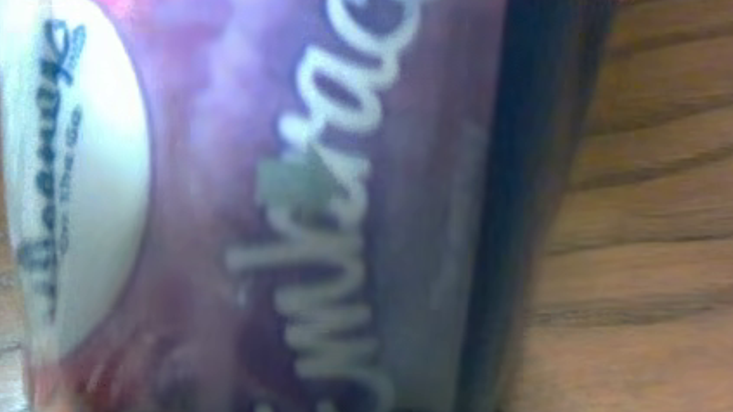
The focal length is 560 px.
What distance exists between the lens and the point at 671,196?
123 mm

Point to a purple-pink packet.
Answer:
(267,179)

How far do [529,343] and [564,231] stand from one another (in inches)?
0.97

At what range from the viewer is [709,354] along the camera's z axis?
129mm

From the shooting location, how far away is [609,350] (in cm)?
12.6

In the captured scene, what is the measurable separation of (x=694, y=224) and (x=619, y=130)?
0.99 inches

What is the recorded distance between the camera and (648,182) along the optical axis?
0.12m

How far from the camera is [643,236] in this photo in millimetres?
123

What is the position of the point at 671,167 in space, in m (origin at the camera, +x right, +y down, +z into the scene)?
(0.061, -0.008, 0.122)

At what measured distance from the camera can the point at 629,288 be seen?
4.92 inches

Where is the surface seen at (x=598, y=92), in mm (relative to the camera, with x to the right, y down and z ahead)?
(46, -23, 118)

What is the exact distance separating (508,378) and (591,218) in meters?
0.04

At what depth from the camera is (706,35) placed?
0.12 m

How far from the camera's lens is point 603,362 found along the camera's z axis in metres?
0.13
